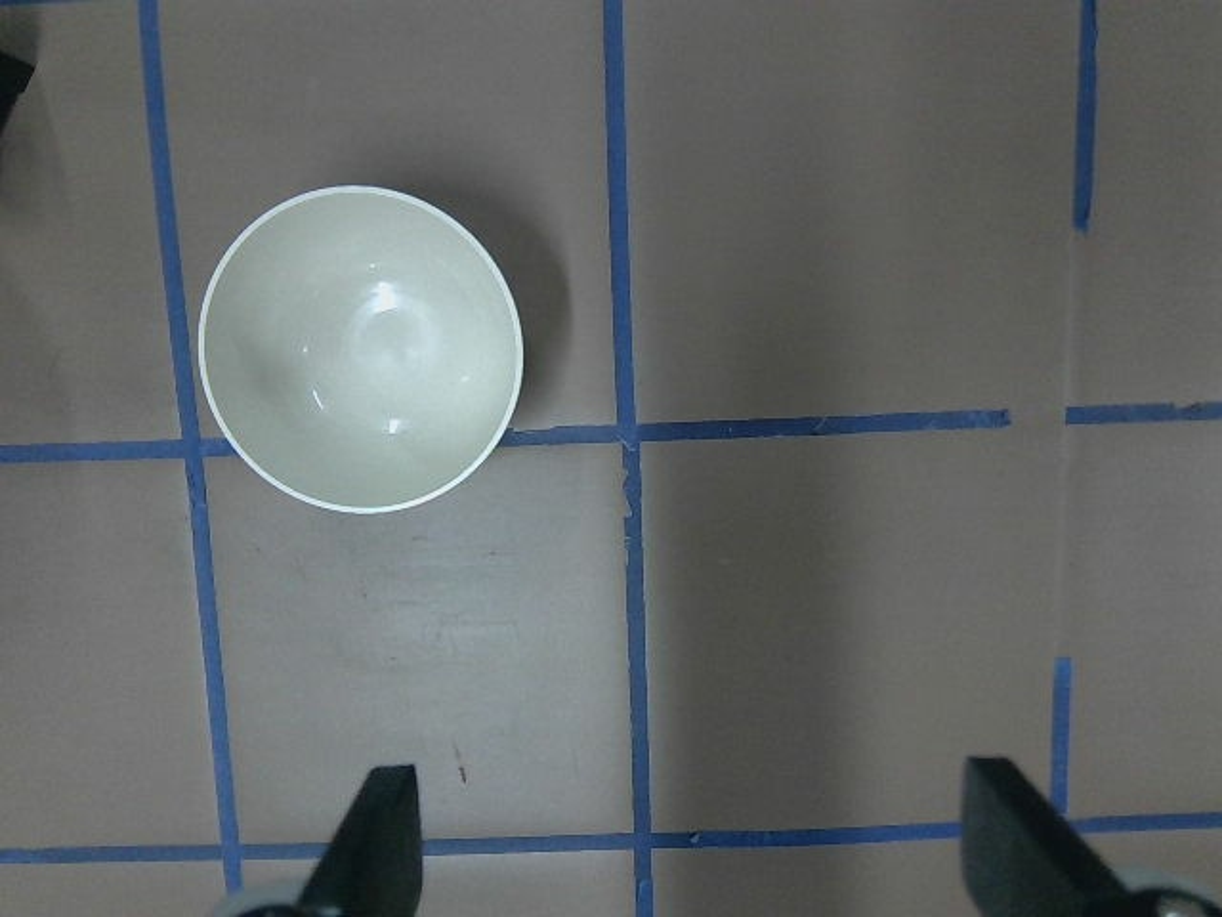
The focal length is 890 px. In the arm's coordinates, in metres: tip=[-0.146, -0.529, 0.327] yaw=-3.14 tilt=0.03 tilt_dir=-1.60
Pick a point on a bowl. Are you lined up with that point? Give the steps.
Bowl: at (363, 333)
Going straight down, the gripper lands at: (643, 513)
Gap right in the picture ≈ -0.148 m
Gap up in the picture ≈ 0.102 m
Picture right, in the arm's axes = (cos(yaw), sin(yaw)) = (cos(-3.14), sin(-3.14)) = (-1.000, -0.002)
Picture up, in the arm's axes = (-sin(yaw), cos(yaw)) = (0.002, -1.000)
Move = gap right × picture right + gap up × picture up = -0.148 × (-1.000, -0.002) + 0.102 × (0.002, -1.000) = (0.148, -0.102) m
Goal = tip + move = (-0.146, -0.529) + (0.148, -0.102) = (0.002, -0.631) m
Distance to move = √(0.148² + (-0.102)²) = 0.180 m
Lined up (within 0.02 m)? 0.180 ≥ 0.02, so no
